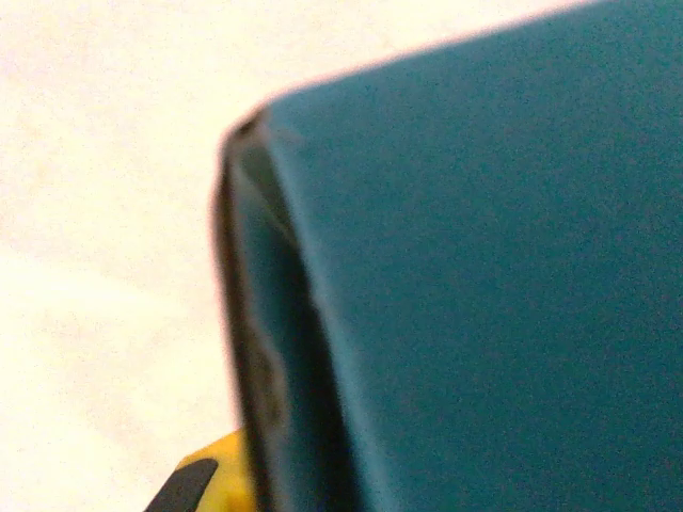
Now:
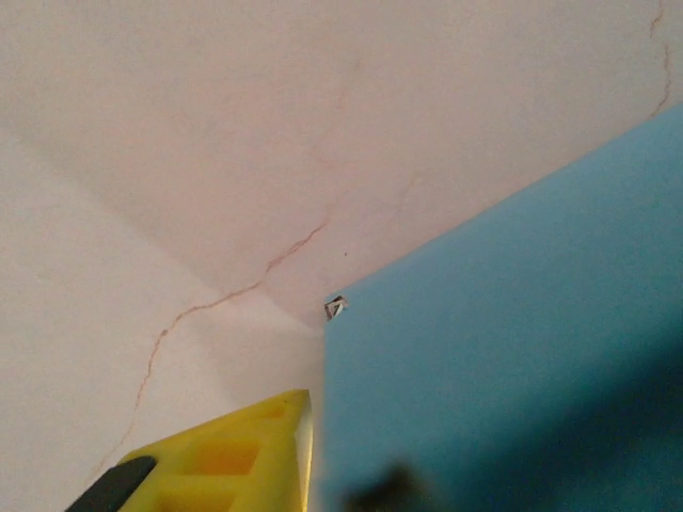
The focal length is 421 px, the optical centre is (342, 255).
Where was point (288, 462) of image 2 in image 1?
on the gripper
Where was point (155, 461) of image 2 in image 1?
on the gripper
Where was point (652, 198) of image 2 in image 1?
out of view
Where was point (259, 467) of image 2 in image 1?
on the gripper
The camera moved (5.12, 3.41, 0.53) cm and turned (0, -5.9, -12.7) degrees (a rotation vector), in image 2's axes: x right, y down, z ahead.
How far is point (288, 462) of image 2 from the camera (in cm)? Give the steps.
Match in image 1: it moves with the camera, so can't triangulate
Depth ≈ 6.4 cm
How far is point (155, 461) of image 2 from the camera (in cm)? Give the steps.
Match in image 1: it moves with the camera, so can't triangulate
Depth ≈ 6.3 cm
